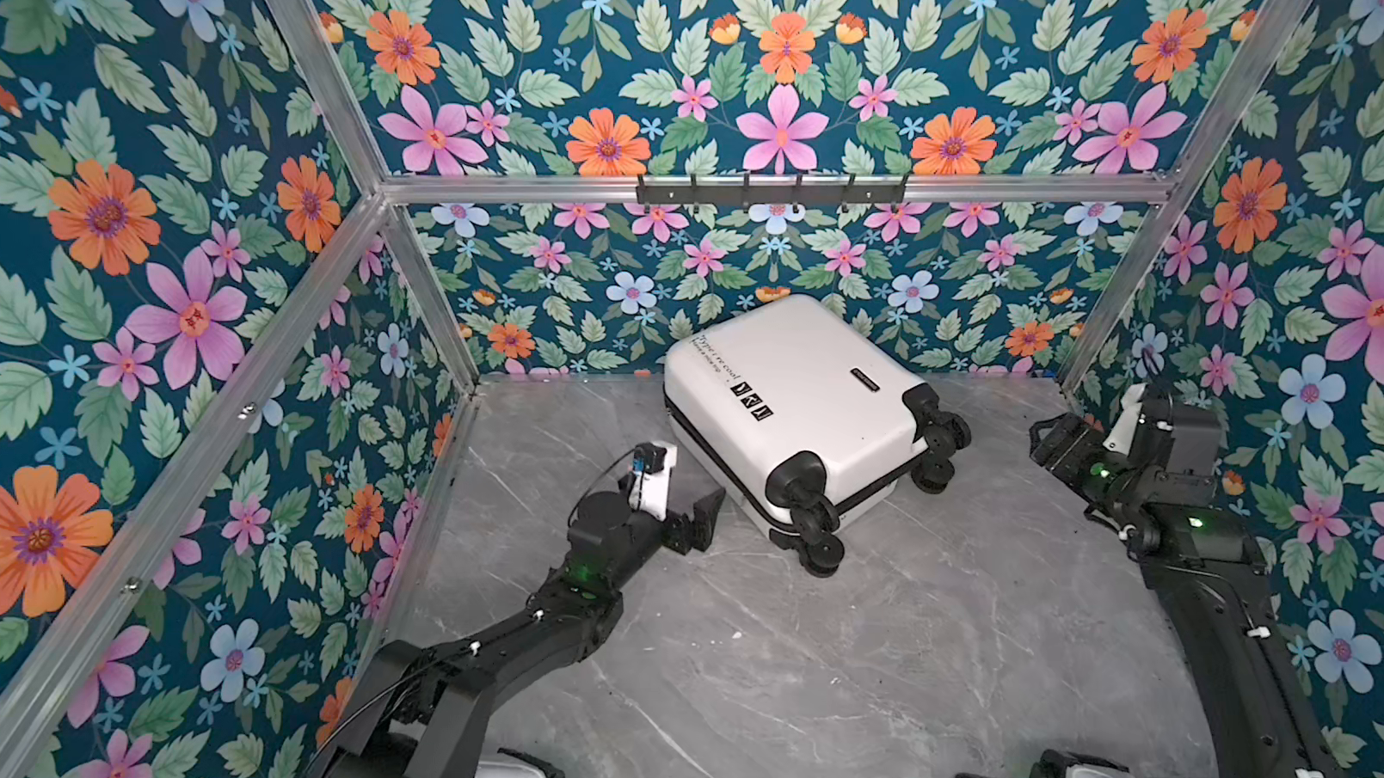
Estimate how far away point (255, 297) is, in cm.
73.7
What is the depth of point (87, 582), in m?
0.533
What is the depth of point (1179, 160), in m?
0.917
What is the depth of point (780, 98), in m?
0.857
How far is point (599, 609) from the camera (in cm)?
65.7
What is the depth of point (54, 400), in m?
0.521
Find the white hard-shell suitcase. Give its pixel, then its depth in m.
(796, 406), 0.901 m
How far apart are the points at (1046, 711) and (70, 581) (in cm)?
105.3
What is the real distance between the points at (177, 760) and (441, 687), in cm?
40.5
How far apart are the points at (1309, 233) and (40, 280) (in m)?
1.279
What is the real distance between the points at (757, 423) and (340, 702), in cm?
70.5
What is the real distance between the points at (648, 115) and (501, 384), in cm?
59.8
